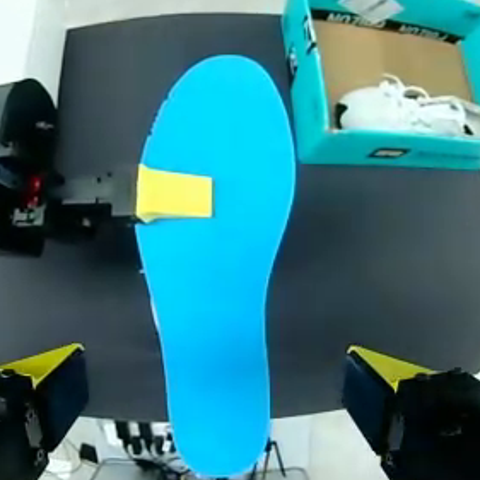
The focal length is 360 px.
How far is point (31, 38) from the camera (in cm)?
43.9
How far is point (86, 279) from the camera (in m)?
0.544
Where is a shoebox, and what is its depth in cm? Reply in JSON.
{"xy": [402, 69], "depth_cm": 57.3}
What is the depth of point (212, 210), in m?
0.195
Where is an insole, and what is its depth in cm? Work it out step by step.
Position in the image: (216, 269)
Edges: (141, 264), (273, 267)
Size in pixels = √((273 − 141)² + (267 − 264)²) = 132 px
True size ≈ 7.1 cm
Depth = focal length × true size / size in pixels = 360 × 7.1 / 132 = 19.4 cm
